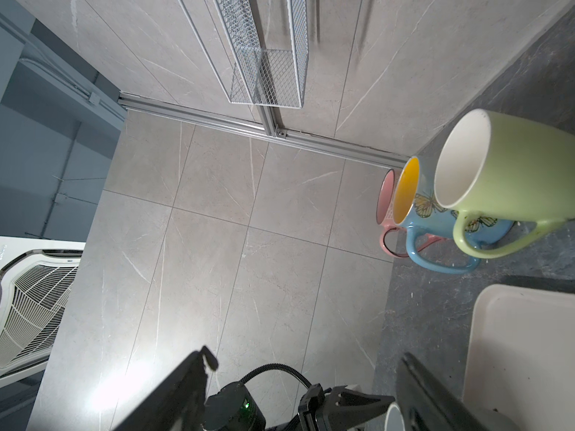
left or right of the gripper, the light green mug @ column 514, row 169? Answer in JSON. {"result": "right"}
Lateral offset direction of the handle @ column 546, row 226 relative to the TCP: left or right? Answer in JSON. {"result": "right"}
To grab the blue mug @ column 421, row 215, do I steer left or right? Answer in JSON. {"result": "right"}
